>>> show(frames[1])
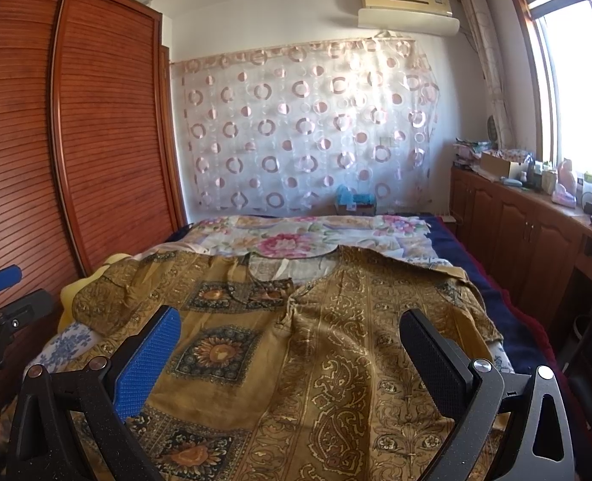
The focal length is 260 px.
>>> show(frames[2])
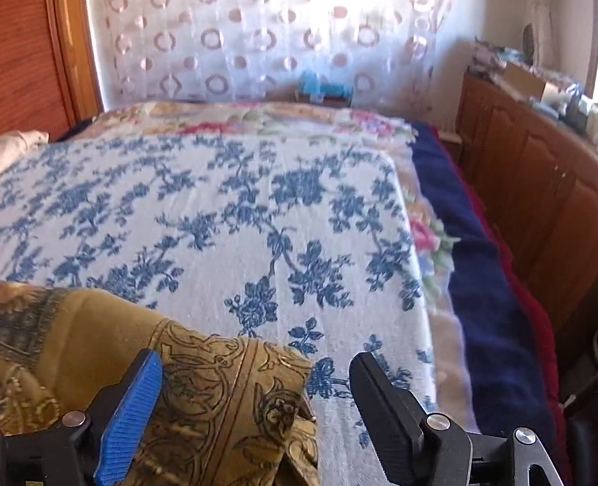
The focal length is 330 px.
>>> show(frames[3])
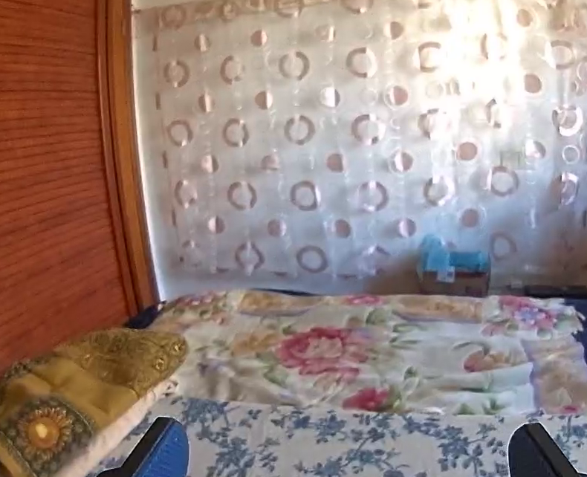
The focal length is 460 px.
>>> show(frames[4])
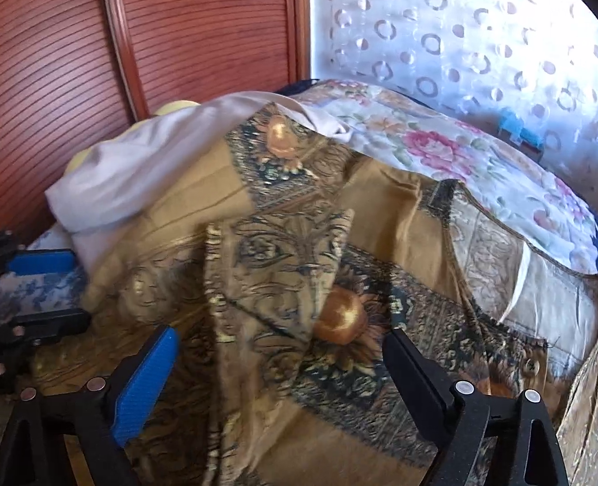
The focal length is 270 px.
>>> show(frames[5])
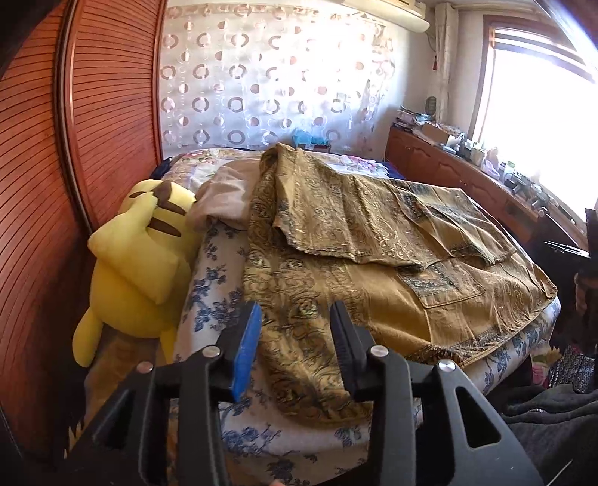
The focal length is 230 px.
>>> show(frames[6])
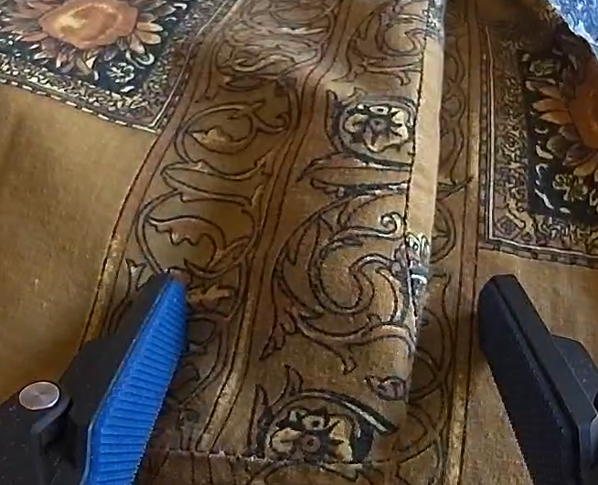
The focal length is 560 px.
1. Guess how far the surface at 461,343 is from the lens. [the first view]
~0.8 ft.
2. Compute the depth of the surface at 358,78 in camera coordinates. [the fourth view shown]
~5.4 ft.
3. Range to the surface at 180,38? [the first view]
~5.7 ft.
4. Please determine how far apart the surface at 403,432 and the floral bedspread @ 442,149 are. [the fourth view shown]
~3.0 ft.
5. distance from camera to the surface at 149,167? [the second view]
~1.0 ft.
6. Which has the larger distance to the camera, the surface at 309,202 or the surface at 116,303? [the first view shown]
The surface at 309,202.
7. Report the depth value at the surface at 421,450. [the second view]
~0.2 ft.
